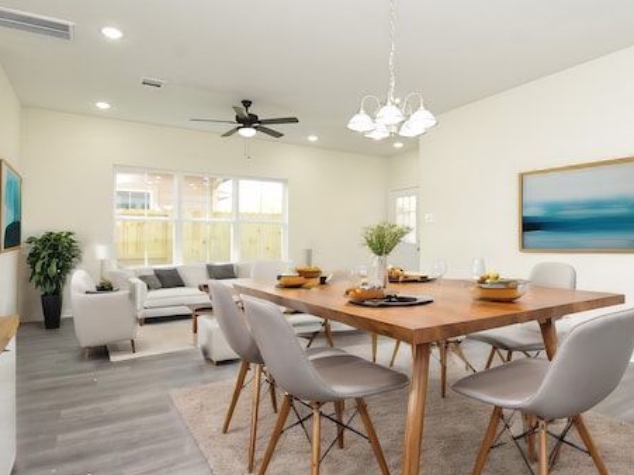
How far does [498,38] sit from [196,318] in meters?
3.80

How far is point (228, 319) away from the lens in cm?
208

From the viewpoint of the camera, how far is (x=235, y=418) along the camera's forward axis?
2550mm

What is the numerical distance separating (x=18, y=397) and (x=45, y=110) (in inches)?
160

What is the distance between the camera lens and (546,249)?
4.27 meters

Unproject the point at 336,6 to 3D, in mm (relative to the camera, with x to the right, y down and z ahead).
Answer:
(142, -1658, 2949)

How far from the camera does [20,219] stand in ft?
17.0

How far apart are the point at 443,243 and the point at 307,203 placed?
2.85m

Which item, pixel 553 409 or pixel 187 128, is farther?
pixel 187 128

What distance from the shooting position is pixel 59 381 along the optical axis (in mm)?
3205

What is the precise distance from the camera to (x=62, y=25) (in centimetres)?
327

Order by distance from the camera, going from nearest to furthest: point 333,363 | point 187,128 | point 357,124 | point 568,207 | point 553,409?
point 553,409
point 333,363
point 357,124
point 568,207
point 187,128

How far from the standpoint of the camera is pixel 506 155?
467 centimetres

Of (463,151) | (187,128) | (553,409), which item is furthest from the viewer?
(187,128)

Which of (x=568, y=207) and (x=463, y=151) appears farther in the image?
(x=463, y=151)

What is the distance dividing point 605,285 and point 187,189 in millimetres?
5583

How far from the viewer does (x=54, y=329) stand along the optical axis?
5007 mm

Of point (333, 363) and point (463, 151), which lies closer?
point (333, 363)

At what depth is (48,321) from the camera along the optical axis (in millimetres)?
5055

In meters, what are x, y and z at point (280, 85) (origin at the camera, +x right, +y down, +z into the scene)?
(-0.40, -1.67, 4.53)

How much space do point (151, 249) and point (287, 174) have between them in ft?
8.33

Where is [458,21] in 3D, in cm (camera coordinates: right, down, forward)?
(109, -165, 315)

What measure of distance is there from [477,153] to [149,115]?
14.2 ft
